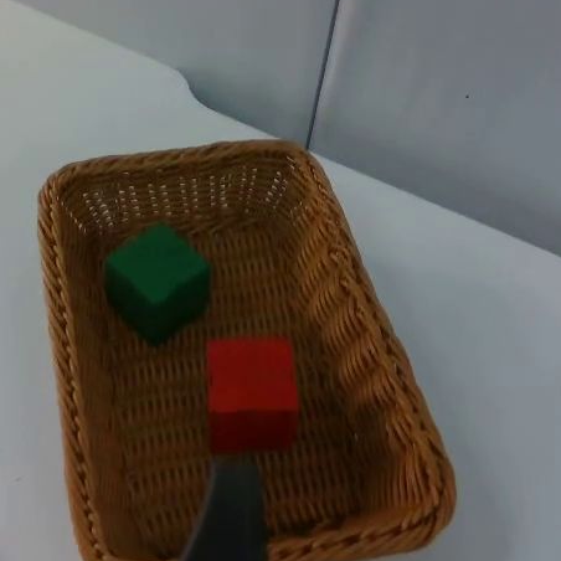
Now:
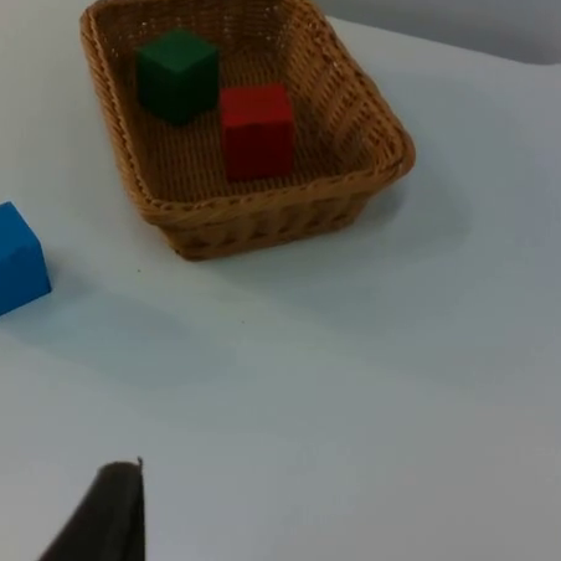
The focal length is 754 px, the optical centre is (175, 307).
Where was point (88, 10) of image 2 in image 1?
[49, 184]
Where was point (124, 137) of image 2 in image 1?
[77, 420]
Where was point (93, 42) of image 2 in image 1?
[52, 241]
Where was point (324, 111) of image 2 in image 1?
[337, 355]
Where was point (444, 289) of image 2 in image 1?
out of view
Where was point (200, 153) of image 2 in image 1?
[178, 394]
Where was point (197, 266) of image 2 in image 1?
out of view
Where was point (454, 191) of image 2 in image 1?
[493, 482]
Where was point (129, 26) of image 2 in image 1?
[102, 197]
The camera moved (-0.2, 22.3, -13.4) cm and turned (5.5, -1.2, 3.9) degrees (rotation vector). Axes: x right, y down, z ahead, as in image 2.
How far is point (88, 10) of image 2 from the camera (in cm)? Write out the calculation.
In image 1: (49, 184)
Lens distortion: small
Without the rotation = (49, 184) rotated by (-5.5, 1.2, -3.9) degrees = (61, 266)
Shift in y = 266 - 10 = 256 px
Pixels from centre = 266 - 307 = -41 px
Depth = (focal length * move down - pixels from centre * move ahead) / shift = (754 * 22.3 - (-41) * (-13.4)) / 256 = (16814.2 - 549.4) / 256 = 16264.8 / 256 = 63.5 cm
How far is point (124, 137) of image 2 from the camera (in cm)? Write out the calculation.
In image 1: (77, 420)
Lens distortion: small
Without the rotation = (77, 420) rotated by (-5.5, 1.2, -3.9) degrees = (102, 501)
Shift in y = 501 - 137 = 364 px
Pixels from centre = 501 - 307 = 194 px
Depth = (focal length * move down - pixels from centre * move ahead) / shift = (754 * 22.3 - 194 * (-13.4)) / 364 = (16814.2 - (-2599.6)) / 364 = 19413.8 / 364 = 53.3 cm
